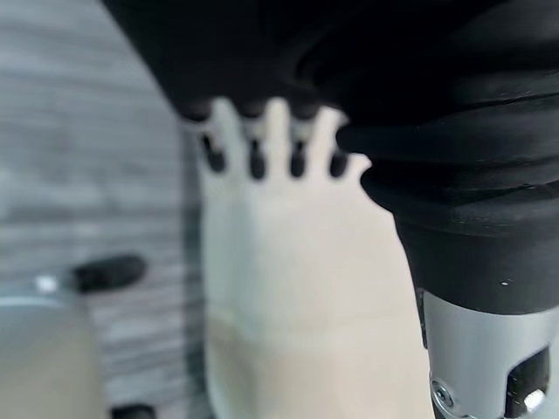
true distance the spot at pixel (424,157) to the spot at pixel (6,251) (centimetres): 62.2
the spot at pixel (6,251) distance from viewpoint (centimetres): 44.5
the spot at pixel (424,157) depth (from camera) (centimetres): 6.6
